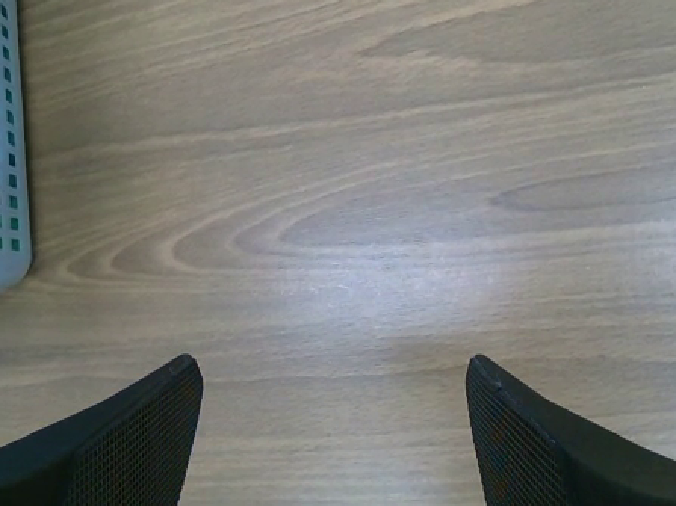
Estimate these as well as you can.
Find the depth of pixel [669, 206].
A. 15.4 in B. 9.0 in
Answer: B
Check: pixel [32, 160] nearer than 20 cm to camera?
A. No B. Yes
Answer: A
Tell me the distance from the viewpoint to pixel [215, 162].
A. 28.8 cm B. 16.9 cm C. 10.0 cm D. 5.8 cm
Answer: A
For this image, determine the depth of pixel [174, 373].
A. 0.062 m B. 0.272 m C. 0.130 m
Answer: C
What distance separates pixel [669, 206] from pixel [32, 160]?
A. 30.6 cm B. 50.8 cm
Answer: A
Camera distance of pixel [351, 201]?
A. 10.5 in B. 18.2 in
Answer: A
